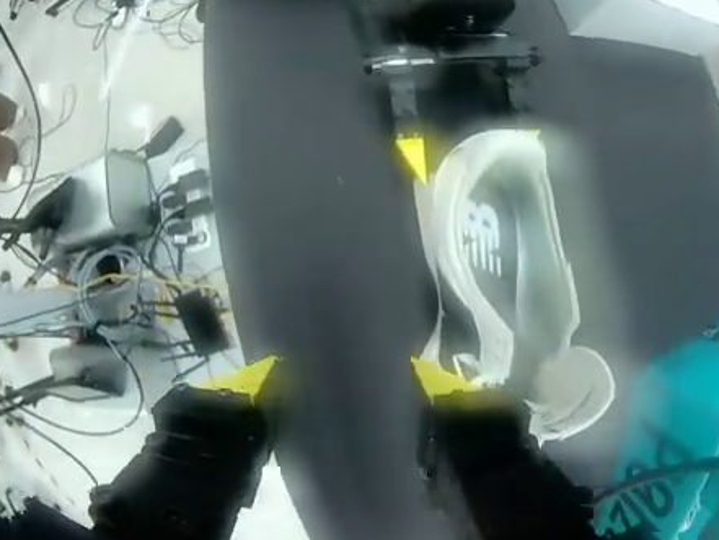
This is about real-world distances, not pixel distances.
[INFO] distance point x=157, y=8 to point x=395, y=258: 156.1 centimetres
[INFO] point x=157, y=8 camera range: 96.0 centimetres
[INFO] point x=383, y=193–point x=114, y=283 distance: 95.7 centimetres
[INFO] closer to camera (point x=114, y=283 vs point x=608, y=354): Point x=608, y=354
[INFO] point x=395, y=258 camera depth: 28.4 centimetres
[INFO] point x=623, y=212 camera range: 27.1 centimetres
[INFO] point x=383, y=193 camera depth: 27.9 centimetres
